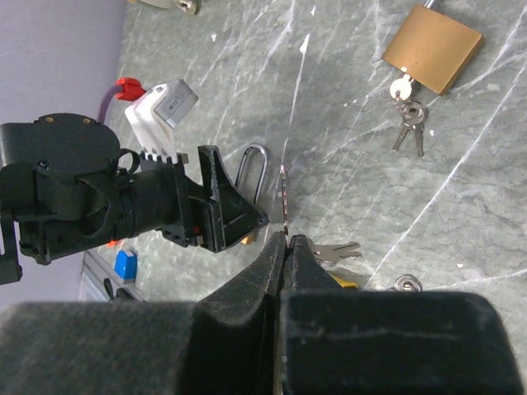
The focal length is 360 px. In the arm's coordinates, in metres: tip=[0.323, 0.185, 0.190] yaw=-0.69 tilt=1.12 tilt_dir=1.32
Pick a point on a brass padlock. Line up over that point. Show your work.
Brass padlock: pixel (431, 51)
Spot straight below the gripper: (448, 233)
Offset right in the image: about -0.001 m
Offset up in the image: about 0.143 m
Image right, in the arm's axes = (cos(yaw), sin(yaw)) = (cos(-0.69), sin(-0.69)) = (0.771, -0.637)
Image up, in the arm's axes = (-sin(yaw), cos(yaw)) = (0.637, 0.771)
Move = offset right * image right + offset up * image up = -0.001 * (0.771, -0.637) + 0.143 * (0.637, 0.771) = (0.090, 0.111) m
New position = tip + move = (0.323, 0.185) + (0.090, 0.111) = (0.413, 0.296) m
Length of the move = sqrt(0.090^2 + 0.111^2) = 0.143 m
Lined up already (within 0.02 m)? 0.143 >= 0.02, so no
